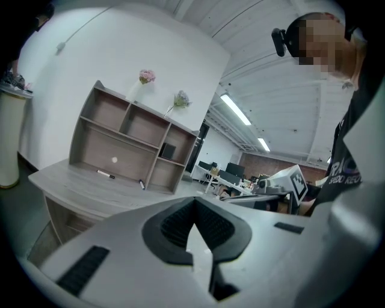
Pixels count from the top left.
The spot at [222, 151] is at a depth of 4.5 m.
Relative to the camera, the spot at [173, 152] sits at a depth of 0.7 m.
In the depth comparison of the spot at [252, 117] and the spot at [259, 133], the closer one is the spot at [252, 117].
Depth comparison of the spot at [120, 86] and the spot at [186, 177]: the farther is the spot at [186, 177].
The distance separating the spot at [173, 152] and the spot at [228, 102] is roughly 1.7 m.
The distance separating the spot at [252, 117] and the spot at [222, 151] is roughly 2.3 m.
